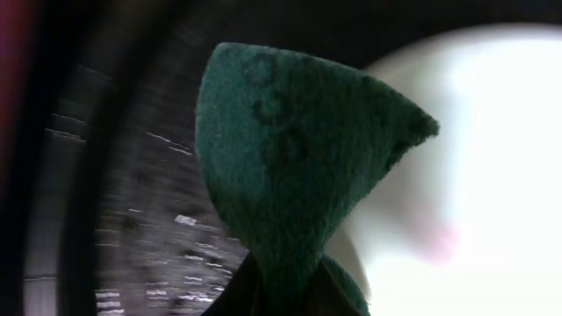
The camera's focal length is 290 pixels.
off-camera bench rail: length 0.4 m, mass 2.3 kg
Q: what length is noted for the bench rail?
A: 0.4 m
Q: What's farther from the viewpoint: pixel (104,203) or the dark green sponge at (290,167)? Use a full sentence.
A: From the camera's viewpoint, the farther of pixel (104,203) and the dark green sponge at (290,167) is pixel (104,203).
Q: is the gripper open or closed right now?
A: It looks closed, with its dark tips pinched together on the green object.
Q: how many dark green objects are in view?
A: There is one dark green object.
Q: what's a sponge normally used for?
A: It's normally used for wiping and scrubbing things clean.
